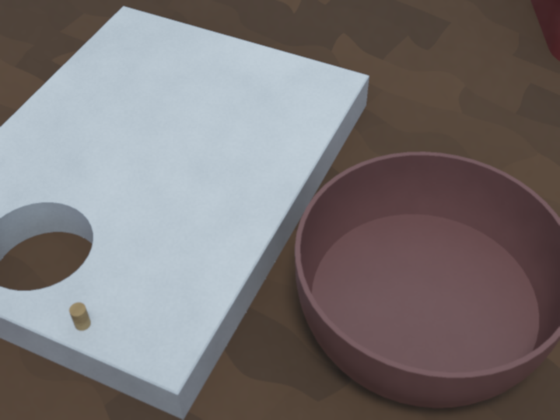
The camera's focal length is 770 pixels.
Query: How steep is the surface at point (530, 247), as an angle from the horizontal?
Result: 77 degrees.
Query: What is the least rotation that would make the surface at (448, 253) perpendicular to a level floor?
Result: 90 degrees.
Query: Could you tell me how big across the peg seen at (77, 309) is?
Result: 5mm.
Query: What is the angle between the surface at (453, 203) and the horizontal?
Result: 74 degrees.
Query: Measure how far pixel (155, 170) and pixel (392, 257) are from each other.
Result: 83mm.
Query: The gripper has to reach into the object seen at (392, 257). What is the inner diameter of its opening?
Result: 77mm.
